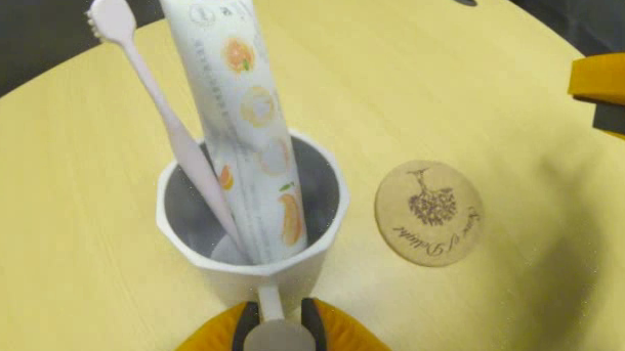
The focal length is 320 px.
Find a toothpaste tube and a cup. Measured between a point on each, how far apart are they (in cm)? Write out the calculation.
Toothpaste tube: pixel (203, 0), depth: about 11.0 cm
Cup: pixel (331, 194), depth: about 16.5 cm
Offset in the image plane: about 10.8 cm
Depth offset = 16.5 - 11.0 = 5.5 cm
Total distance = sqrt(offset in the image plane^2 + depth offset^2) = sqrt(10.8^2 + 5.5^2) = 12.1 cm
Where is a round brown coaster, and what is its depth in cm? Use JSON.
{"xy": [426, 200], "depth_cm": 24.8}
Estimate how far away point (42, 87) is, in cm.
36.4
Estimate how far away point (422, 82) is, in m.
0.315
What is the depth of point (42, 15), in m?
0.307
